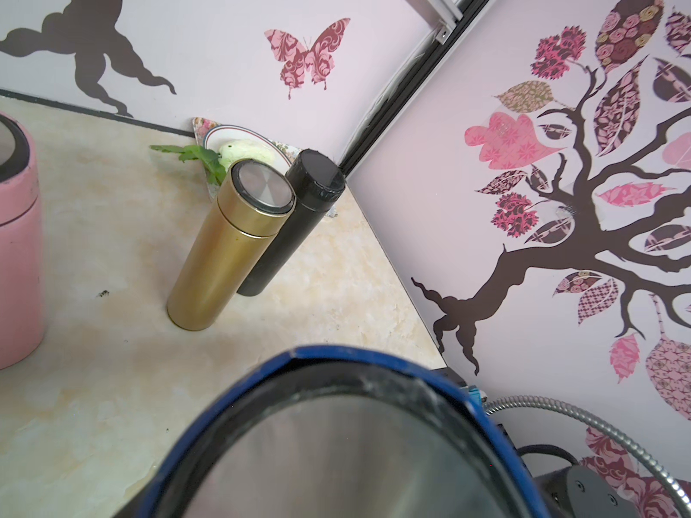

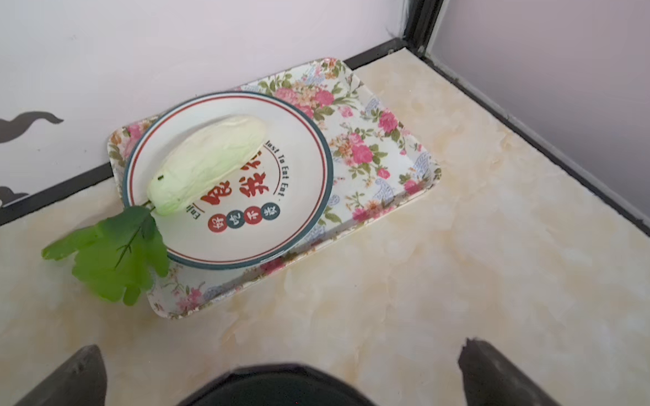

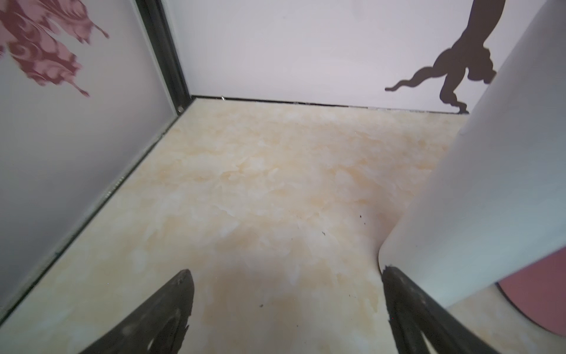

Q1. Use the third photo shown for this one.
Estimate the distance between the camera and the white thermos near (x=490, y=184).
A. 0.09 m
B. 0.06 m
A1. A

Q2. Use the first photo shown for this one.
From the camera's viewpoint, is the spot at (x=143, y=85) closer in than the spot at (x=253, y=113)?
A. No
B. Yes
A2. B

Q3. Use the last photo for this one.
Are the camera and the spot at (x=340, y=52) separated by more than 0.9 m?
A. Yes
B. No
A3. B

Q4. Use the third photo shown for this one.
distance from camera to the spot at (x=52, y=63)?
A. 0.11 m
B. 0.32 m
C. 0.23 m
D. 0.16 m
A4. C

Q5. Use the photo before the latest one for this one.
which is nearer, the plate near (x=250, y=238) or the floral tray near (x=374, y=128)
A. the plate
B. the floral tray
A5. A

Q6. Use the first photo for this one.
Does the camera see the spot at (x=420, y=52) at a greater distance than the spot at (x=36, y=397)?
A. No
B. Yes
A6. B

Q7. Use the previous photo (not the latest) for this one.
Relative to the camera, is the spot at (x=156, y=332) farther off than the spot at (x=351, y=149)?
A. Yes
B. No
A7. B

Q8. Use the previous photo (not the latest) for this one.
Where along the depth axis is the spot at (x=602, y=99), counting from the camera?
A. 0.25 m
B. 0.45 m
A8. B

